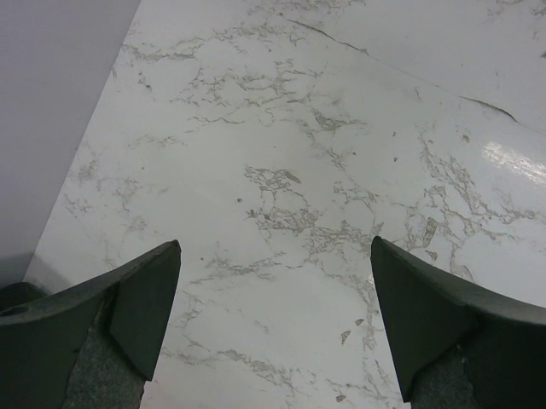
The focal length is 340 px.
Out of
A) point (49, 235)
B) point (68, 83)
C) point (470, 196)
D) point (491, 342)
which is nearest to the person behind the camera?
point (491, 342)

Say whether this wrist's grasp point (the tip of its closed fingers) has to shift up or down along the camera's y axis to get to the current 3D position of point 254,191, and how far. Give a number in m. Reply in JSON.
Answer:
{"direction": "up", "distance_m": 0.034}

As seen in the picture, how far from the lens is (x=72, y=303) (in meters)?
0.08

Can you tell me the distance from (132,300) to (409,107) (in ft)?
0.92

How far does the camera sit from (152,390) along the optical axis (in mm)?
397

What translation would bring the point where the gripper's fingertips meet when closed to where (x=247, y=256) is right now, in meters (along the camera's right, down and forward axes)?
(-0.030, 0.034, 0.203)

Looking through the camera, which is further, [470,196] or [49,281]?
[49,281]

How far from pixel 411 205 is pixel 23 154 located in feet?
1.37

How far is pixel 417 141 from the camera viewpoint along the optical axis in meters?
0.30

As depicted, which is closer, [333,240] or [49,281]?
[333,240]

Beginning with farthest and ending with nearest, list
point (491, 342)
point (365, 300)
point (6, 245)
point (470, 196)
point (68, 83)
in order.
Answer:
1. point (6, 245)
2. point (68, 83)
3. point (365, 300)
4. point (470, 196)
5. point (491, 342)

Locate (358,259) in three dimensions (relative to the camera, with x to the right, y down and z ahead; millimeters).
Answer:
(76, 51, 316)

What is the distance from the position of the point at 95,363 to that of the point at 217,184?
28.9cm

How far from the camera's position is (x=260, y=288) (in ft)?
1.15

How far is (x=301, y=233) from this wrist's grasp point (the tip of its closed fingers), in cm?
18.6

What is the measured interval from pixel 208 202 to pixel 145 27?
8.73 inches

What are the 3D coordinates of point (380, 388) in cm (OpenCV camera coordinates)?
(9.7, 17.2, 31.2)

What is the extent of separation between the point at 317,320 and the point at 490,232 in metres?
0.17

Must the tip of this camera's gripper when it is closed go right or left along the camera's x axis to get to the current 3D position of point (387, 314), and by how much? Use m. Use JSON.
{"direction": "right", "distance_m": 0.044}

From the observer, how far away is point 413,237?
30.0cm

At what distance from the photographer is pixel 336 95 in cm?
31.9

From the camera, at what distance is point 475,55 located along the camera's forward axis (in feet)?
0.92

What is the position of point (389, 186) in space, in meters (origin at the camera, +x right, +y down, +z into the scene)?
(0.102, -0.018, 0.305)

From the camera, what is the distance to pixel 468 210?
28.5 centimetres

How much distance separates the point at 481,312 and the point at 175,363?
0.39 m

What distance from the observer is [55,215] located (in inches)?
17.43

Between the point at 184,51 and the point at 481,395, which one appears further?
the point at 184,51
